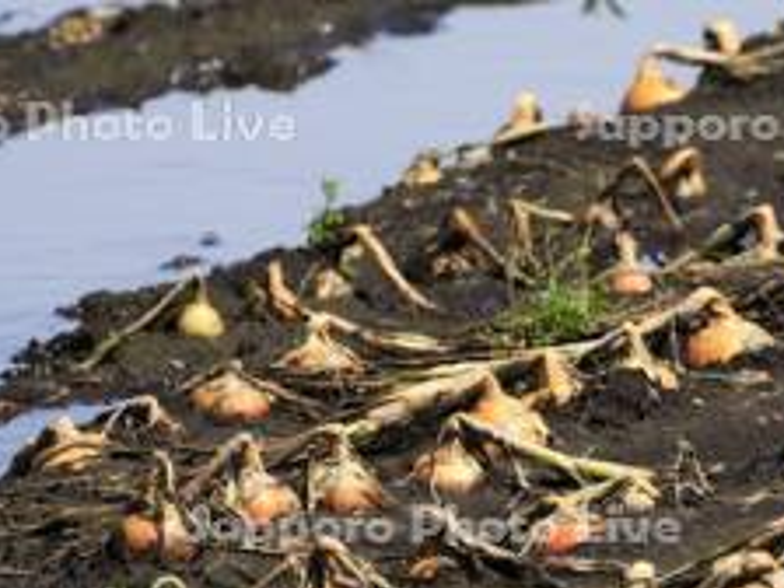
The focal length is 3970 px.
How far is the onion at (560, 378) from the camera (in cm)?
1159.0
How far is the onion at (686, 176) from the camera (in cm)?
1515.6
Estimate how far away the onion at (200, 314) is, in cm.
1327.7
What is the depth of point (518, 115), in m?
15.684
